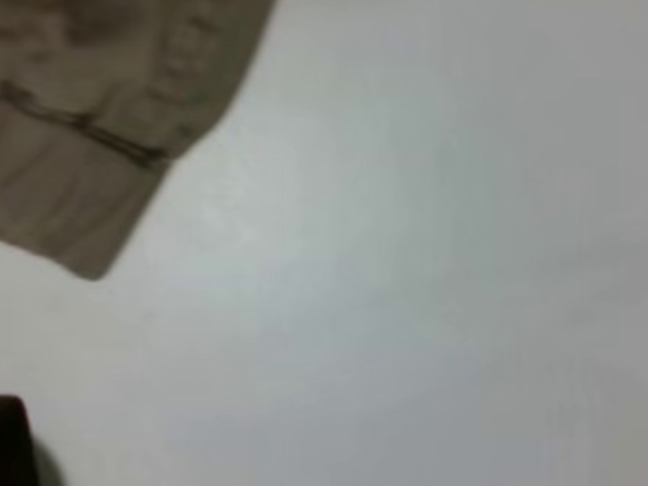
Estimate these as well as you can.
The camera sees the surface at column 634, row 394 at a depth of 27 cm.
The camera sees the surface at column 612, row 288 at a depth of 25 cm.
The Euclidean distance from the surface at column 165, row 455 to the surface at column 247, row 312 measures 6 cm.
The actual distance between the surface at column 362, row 37 and the surface at column 45, row 181 is close to 9 cm.
In this photo, of the surface at column 165, row 455 and the surface at column 85, row 92, the one closer to the camera is the surface at column 85, row 92.
distance from the surface at column 612, row 288 to the surface at column 634, row 394 is roughly 4 cm
Seen from the camera, the surface at column 247, row 312 lies at a depth of 26 cm.
